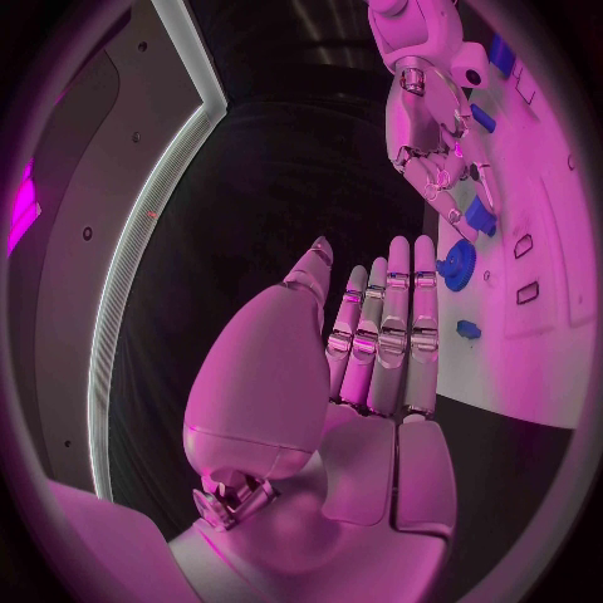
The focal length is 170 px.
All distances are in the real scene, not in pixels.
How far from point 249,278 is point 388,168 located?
684mm

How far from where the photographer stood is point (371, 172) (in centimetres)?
60.5

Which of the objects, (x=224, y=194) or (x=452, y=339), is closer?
(x=452, y=339)

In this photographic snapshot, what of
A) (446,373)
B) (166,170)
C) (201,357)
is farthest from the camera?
(166,170)

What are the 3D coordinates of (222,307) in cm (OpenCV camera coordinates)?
(-29.2, 1.7, 56.9)

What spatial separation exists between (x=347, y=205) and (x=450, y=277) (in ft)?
1.564

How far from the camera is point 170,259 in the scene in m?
0.665

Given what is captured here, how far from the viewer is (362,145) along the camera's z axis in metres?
0.641

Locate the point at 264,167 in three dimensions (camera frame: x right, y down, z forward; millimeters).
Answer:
(-185, -486, 681)

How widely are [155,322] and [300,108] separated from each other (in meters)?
1.185

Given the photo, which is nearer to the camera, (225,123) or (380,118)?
(380,118)

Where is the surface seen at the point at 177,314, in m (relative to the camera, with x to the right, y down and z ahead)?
(-0.527, 0.045, 0.595)

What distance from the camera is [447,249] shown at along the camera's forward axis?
224 millimetres

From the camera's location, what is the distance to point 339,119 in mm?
691

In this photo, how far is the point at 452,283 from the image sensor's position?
0.608 ft

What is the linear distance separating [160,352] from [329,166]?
972mm

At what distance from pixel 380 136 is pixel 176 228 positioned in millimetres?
1080

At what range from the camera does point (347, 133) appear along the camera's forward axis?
2.184ft

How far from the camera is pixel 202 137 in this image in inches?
35.64

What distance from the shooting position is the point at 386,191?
606mm

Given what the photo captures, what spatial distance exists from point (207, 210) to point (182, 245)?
17.7 centimetres

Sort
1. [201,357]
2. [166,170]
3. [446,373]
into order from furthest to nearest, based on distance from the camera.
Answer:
[166,170] → [201,357] → [446,373]

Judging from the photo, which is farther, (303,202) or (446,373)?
(303,202)
